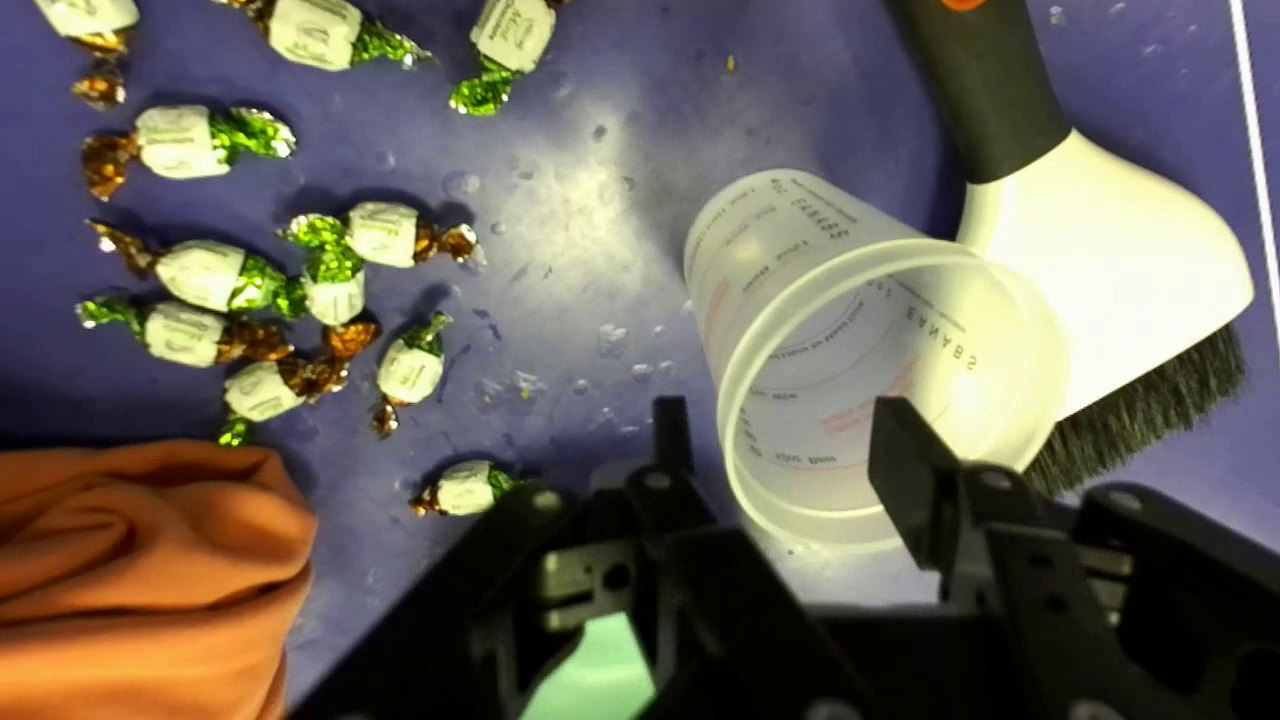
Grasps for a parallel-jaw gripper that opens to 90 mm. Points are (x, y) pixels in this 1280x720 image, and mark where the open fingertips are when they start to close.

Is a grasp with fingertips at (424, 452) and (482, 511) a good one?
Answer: Yes

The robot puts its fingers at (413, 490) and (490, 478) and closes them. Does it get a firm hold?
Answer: No

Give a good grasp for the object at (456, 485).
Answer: [[422, 457], [483, 507]]

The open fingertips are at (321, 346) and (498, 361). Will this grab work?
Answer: No

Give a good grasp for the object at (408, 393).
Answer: [[363, 440], [457, 284]]

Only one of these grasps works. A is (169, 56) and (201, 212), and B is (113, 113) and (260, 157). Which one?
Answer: A

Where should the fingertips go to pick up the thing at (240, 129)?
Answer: [[146, 78], [211, 197]]

